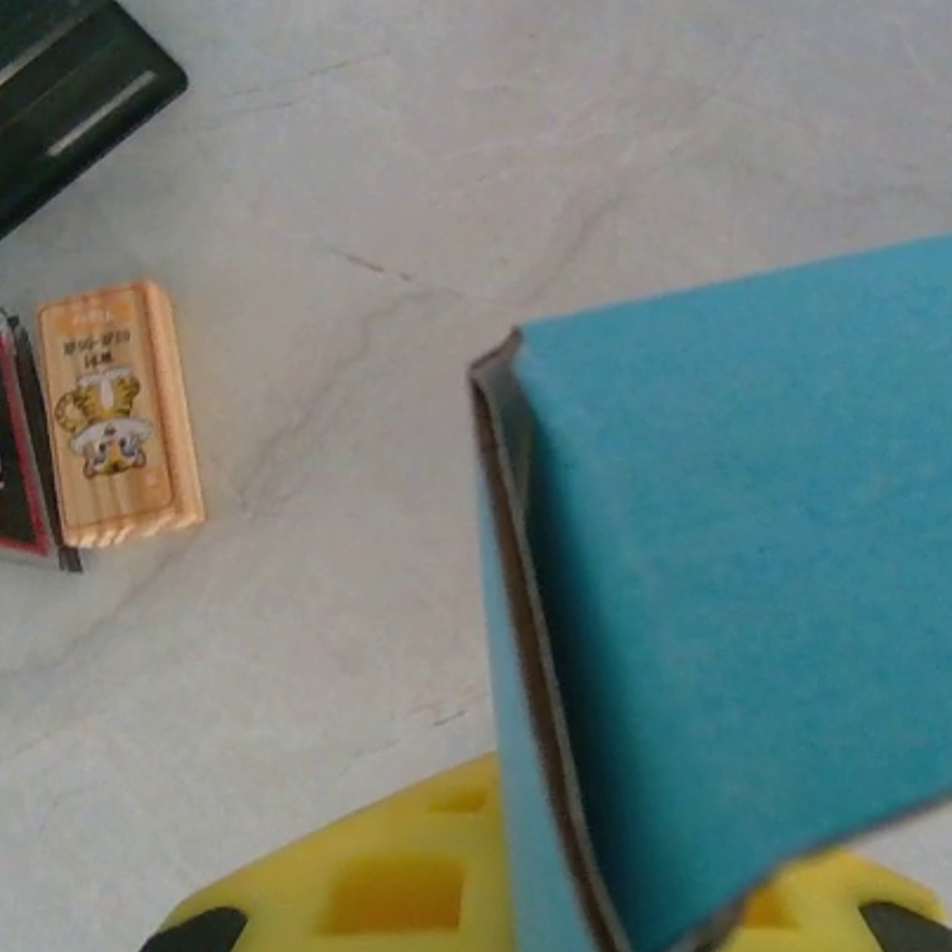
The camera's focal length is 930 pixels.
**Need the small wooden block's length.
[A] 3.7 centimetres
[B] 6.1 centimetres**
[B] 6.1 centimetres

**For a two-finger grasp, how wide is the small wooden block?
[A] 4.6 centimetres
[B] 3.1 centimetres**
[B] 3.1 centimetres

